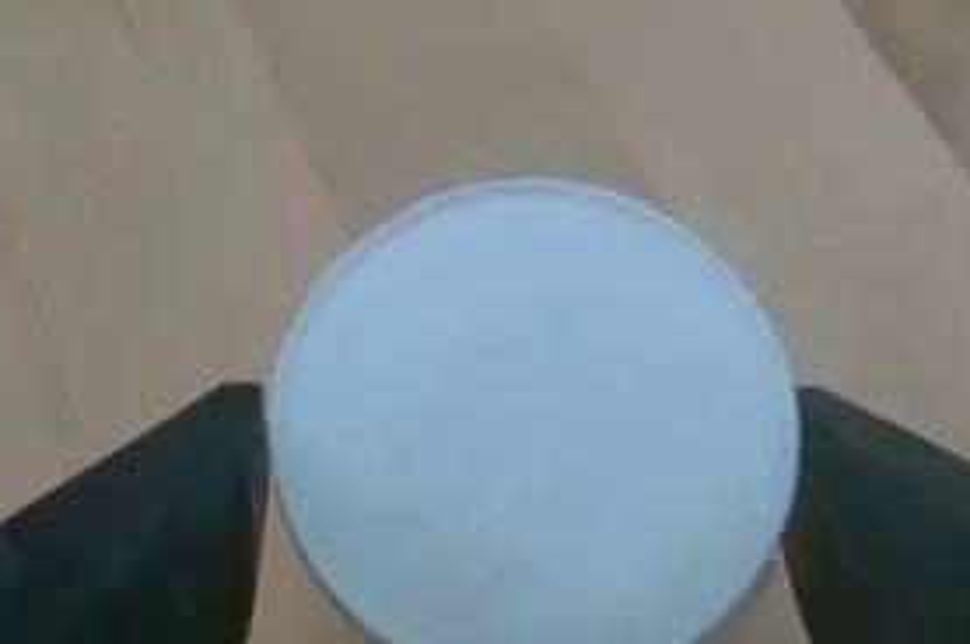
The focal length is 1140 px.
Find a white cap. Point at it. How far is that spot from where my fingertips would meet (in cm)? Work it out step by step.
Where the fingertips would meet: at (526, 456), depth: about 10.9 cm
White cap: at (534, 425), depth: about 9.7 cm
Ahead = object depth - fingertip depth = 9.7 - 10.9 = -1.2 cm
Right of the fingertips: about -0.1 cm
Down from the fingertips: about -0.5 cm
Total distance = sqrt(ahead^2 + right^2 + down^2) = sqrt((-1.2)^2 + (-0.1)^2 + (-0.5)^2) = 1.3 cm
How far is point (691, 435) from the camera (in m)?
0.10
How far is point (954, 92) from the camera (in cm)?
19.1
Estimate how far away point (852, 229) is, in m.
0.18
